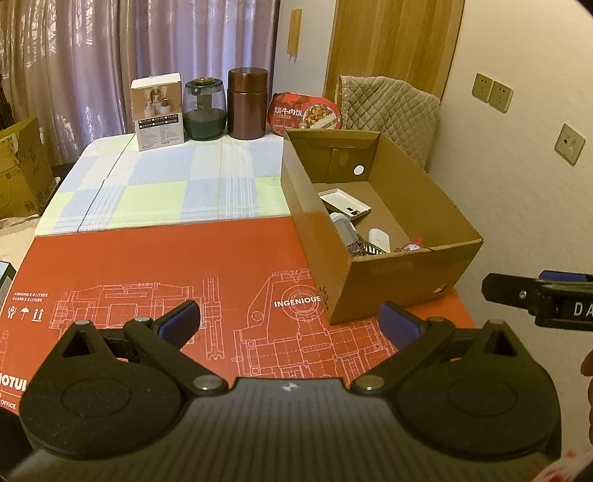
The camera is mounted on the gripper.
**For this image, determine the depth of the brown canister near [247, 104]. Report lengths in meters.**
Around 0.678 m.

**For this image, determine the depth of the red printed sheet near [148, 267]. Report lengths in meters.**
Around 0.399 m.

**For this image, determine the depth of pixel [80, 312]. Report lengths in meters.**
Around 0.316 m.

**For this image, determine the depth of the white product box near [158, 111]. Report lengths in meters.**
Around 0.608 m.

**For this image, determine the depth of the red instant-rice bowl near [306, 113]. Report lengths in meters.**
Around 0.726 m.

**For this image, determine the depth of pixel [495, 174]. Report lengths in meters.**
Around 0.730 m.

